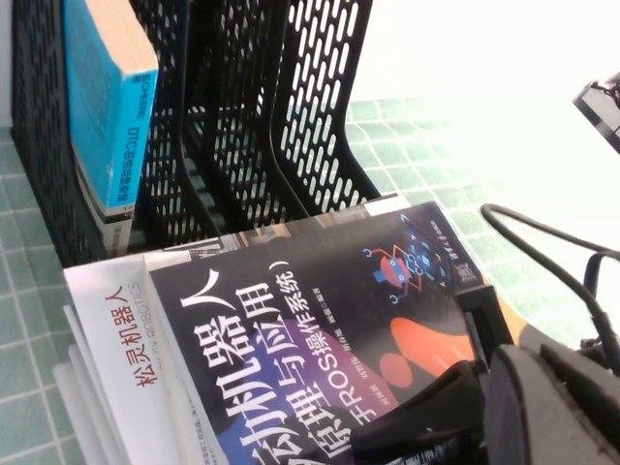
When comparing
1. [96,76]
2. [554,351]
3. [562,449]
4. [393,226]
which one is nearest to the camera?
[562,449]

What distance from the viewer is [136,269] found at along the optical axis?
0.36 m

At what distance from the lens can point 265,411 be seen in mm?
325

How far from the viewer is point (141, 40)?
0.30 meters

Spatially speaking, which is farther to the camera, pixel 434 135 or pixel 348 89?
pixel 434 135

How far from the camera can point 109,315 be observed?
0.35m

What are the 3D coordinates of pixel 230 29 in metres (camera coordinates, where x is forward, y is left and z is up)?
(0.523, 0.073, 0.185)

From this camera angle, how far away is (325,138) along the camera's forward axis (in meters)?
0.54

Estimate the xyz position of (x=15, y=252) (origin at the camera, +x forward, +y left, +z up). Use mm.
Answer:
(500, 249, -11)

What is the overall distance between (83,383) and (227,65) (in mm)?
312

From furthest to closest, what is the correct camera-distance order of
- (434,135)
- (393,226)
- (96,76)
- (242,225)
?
1. (434,135)
2. (242,225)
3. (393,226)
4. (96,76)

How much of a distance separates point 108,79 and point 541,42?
2.361 feet

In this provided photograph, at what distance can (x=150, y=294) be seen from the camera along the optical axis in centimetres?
35.5

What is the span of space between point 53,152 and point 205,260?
15.9 cm

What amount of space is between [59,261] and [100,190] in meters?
0.17

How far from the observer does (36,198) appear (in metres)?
0.53

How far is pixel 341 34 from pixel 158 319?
27.8 centimetres

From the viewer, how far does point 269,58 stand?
50.7 cm

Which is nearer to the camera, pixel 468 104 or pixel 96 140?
pixel 96 140

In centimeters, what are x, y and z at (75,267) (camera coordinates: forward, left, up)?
(34.9, 14.0, -1.7)

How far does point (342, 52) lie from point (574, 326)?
0.40 meters

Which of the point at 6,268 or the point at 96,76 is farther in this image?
the point at 6,268

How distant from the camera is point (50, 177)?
1.523ft
